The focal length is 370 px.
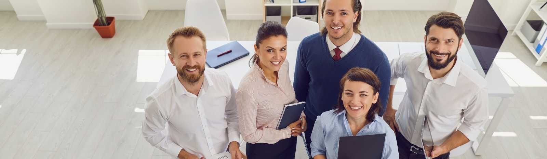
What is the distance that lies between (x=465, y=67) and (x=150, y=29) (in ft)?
14.5

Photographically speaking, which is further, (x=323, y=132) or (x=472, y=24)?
(x=472, y=24)

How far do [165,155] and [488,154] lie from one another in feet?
9.38

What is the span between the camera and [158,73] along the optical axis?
4.38 metres

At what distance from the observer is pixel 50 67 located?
455 cm

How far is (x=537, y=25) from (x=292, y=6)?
3.07m

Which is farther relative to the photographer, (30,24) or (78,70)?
(30,24)

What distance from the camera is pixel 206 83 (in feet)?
6.95

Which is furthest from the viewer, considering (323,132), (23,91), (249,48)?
(23,91)

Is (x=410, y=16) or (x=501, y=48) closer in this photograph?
(x=501, y=48)

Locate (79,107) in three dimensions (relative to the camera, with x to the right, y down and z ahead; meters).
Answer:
(-2.05, 0.30, 3.91)

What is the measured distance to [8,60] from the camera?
15.3 ft

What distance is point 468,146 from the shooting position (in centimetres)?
235

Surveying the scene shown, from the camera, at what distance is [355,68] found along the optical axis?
1.88m

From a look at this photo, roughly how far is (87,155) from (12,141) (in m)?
0.81

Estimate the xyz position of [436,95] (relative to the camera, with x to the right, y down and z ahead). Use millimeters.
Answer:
(906, 88, 2064)

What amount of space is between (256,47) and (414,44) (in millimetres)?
2010

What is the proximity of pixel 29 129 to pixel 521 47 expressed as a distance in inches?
223

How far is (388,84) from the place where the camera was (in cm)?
215

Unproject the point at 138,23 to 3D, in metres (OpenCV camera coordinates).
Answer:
(-2.00, -0.83, 5.50)

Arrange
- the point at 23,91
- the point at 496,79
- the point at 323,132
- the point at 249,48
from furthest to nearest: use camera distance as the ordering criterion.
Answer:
the point at 23,91, the point at 249,48, the point at 496,79, the point at 323,132

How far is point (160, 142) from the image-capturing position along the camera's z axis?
2246mm

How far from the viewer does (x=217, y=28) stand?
13.1 feet
